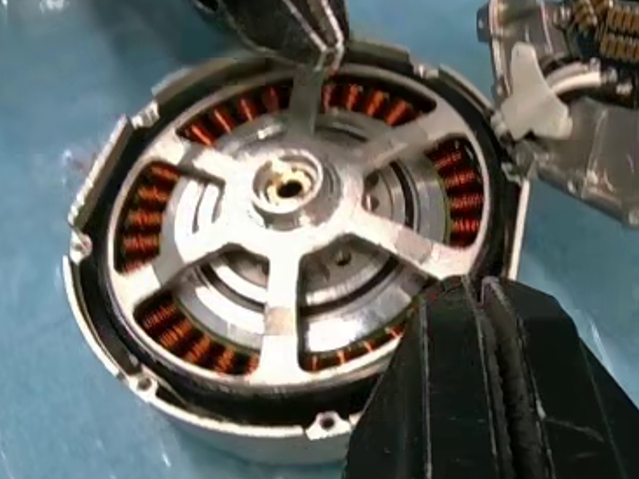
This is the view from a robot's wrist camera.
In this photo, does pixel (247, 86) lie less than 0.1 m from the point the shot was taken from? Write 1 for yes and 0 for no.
0
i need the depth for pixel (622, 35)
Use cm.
11 cm
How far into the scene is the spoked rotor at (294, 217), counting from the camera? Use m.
0.13 m
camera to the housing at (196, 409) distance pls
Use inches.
5 in
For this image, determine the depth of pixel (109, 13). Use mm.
241 mm
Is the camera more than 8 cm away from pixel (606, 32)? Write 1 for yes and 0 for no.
1
